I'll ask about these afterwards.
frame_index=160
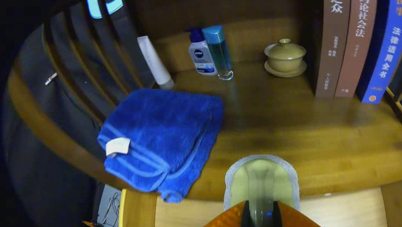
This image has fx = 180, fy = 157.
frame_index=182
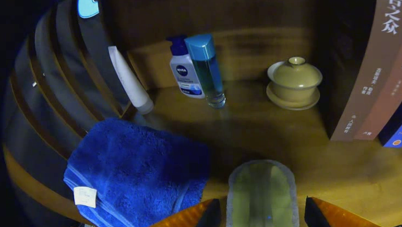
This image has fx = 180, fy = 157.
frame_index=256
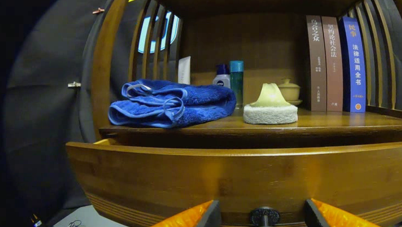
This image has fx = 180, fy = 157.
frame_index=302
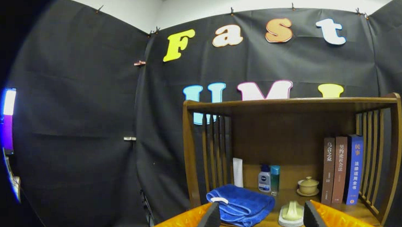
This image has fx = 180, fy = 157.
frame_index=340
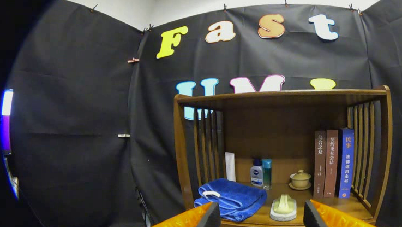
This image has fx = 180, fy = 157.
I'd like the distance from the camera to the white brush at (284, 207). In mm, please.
376 mm
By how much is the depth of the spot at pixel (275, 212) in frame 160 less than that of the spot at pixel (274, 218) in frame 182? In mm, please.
23 mm
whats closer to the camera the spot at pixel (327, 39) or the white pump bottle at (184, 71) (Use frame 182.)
the spot at pixel (327, 39)
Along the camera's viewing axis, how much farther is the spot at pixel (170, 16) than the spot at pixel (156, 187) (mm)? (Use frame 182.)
104 mm
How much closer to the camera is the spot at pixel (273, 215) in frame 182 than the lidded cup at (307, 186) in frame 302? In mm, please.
379 mm
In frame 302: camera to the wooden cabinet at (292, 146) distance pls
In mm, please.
640 mm
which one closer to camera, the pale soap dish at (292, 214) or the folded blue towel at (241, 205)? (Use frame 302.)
the pale soap dish
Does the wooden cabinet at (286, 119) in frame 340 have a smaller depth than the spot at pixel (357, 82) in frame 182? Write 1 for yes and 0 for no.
0
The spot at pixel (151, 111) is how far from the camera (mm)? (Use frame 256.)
235 mm
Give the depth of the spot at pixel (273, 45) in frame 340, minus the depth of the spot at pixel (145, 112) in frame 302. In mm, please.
-321 mm
